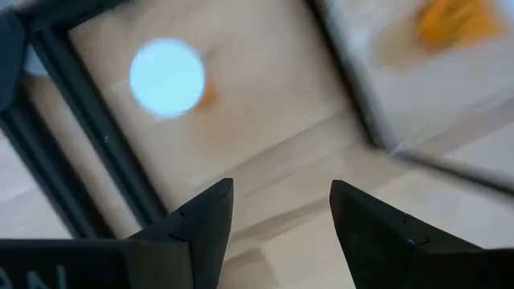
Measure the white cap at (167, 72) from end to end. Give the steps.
Actual span ≈ 4.6 cm
Endpoints: (167, 38), (167, 116)
Span in pixels = 116 - 38 = 78 px
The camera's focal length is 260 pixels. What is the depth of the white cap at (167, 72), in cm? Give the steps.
Depth = focal length * actual span / span in pixels = 260 * 4.6 / 78 = 15.3 cm
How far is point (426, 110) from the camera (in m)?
0.187
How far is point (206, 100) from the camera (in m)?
0.224
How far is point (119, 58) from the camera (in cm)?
21.6
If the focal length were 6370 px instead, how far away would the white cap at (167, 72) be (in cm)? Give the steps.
Depth = focal length * actual span / span in pixels = 6370 * 4.6 / 78 = 375.7 cm
